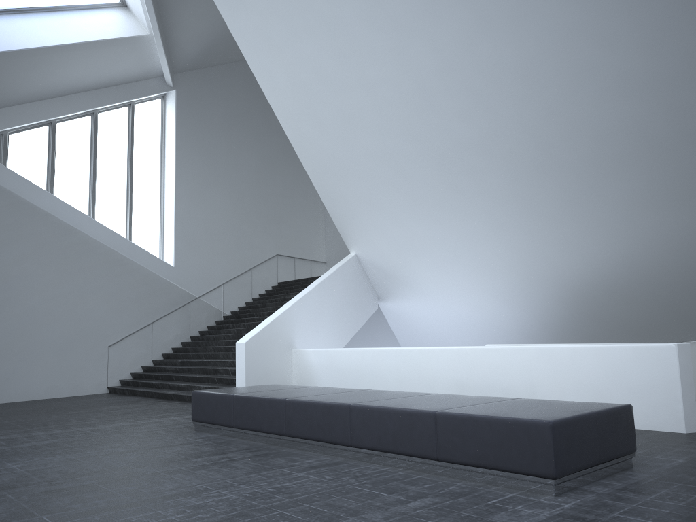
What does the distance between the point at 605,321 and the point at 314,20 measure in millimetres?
8230

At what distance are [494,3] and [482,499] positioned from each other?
21.4 feet

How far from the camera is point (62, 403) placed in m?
13.7

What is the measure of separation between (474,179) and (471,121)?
4.79 feet

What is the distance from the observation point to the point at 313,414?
675 centimetres

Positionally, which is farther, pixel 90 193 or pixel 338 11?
pixel 90 193

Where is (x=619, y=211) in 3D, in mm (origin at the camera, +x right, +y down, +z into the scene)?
(4406, -800, 9782)

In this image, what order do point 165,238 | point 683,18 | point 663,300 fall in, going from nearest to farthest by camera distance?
1. point 683,18
2. point 663,300
3. point 165,238

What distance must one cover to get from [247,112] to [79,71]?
772 centimetres

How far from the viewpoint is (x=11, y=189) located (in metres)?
14.8

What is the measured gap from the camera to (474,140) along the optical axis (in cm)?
1057

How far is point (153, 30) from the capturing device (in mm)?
16118

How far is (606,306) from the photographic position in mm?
11933

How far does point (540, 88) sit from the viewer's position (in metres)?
8.86

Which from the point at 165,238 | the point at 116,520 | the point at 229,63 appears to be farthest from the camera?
the point at 229,63

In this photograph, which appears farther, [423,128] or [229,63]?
[229,63]

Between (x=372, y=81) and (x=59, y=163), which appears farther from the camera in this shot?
(x=59, y=163)

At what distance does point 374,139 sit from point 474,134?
2.54m

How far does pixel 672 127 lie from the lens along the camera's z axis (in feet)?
26.4

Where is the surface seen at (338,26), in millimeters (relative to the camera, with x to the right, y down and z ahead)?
(-159, -4053, 10434)

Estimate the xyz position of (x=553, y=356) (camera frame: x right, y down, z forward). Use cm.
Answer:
(297, 138, 871)

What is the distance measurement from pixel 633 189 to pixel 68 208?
1369cm

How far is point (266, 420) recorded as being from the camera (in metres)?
7.40
